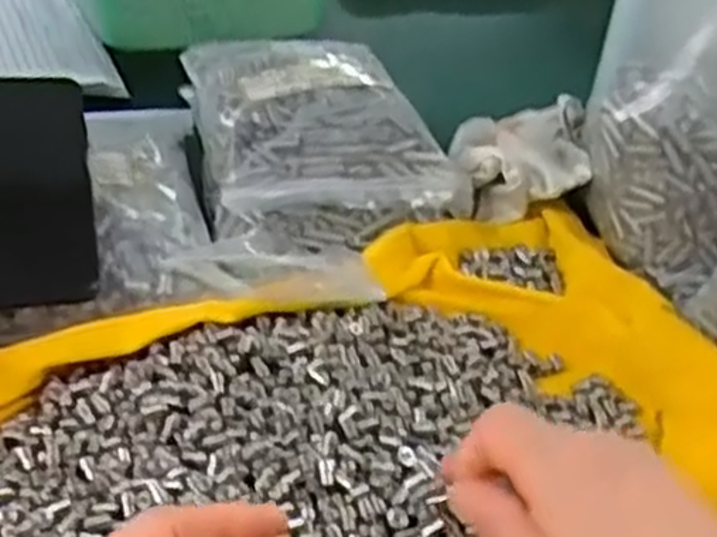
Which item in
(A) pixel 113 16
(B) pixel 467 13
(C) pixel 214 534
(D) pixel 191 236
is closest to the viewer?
(C) pixel 214 534

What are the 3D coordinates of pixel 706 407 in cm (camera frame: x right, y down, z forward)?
(16.3, 6.5, 48.1)

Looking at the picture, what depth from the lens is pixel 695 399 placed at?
1.594 ft

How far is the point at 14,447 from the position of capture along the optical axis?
43.2cm

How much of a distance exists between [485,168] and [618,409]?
163 millimetres

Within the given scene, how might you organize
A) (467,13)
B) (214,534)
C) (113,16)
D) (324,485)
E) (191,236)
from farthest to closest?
1. (467,13)
2. (113,16)
3. (191,236)
4. (324,485)
5. (214,534)

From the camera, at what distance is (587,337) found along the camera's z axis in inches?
20.88

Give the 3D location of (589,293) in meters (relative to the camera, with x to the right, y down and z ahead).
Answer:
(0.122, 0.013, 0.542)

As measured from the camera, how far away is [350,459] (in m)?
0.425

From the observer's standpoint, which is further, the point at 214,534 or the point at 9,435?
the point at 9,435

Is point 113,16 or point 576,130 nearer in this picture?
point 576,130

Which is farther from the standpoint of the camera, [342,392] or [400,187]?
[400,187]

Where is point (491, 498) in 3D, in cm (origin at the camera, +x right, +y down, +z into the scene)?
(4.5, 7.8, 34.3)

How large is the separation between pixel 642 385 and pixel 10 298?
310 mm

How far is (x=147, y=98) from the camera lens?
700 millimetres

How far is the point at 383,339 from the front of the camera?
507 millimetres

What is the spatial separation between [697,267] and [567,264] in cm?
6.9

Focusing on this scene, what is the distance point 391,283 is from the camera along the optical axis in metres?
0.555

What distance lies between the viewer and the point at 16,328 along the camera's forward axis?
0.496m

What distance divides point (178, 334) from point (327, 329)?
73 millimetres

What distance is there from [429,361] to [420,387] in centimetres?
2.5

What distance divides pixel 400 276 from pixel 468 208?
76 millimetres

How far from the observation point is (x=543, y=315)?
1.783ft
